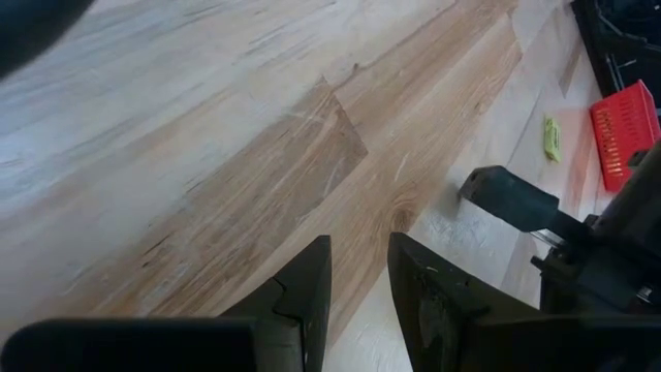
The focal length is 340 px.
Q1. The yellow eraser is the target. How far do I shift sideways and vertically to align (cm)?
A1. 20.5 centimeters to the right / 0.0 centimeters up

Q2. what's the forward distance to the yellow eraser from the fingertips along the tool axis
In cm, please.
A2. 23.2 centimeters

